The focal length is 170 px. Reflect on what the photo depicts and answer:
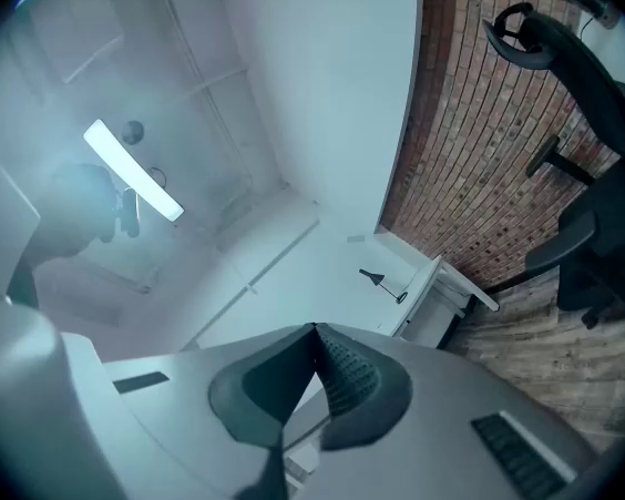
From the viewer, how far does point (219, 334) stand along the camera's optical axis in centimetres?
166.8

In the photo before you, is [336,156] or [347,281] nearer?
[336,156]

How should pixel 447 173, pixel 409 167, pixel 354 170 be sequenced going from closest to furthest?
pixel 447 173 < pixel 409 167 < pixel 354 170

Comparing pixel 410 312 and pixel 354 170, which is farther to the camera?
pixel 354 170

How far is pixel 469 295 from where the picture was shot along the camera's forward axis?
1251 mm

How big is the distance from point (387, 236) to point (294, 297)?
1195 mm

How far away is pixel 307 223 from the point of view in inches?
80.52

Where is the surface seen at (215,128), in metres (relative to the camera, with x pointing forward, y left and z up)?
(1.342, 1.014, 1.240)

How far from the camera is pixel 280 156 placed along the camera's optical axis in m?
1.933

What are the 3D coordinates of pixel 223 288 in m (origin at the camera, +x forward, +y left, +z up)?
(1.835, 1.054, -0.465)

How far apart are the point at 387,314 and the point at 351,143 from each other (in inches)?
61.66

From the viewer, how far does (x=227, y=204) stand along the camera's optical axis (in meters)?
2.078

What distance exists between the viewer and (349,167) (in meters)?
1.272

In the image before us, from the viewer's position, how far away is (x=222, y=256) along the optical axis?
6.640ft

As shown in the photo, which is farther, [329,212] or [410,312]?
[329,212]

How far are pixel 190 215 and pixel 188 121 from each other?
1083mm

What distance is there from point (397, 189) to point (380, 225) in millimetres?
589

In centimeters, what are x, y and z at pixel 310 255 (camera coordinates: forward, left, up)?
(191.4, 1.9, -6.5)

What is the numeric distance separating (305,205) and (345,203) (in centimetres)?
65.0

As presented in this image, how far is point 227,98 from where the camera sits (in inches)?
46.22

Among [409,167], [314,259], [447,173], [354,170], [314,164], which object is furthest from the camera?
[314,259]

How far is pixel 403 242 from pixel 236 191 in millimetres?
2147

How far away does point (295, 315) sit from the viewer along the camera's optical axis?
5.449 feet
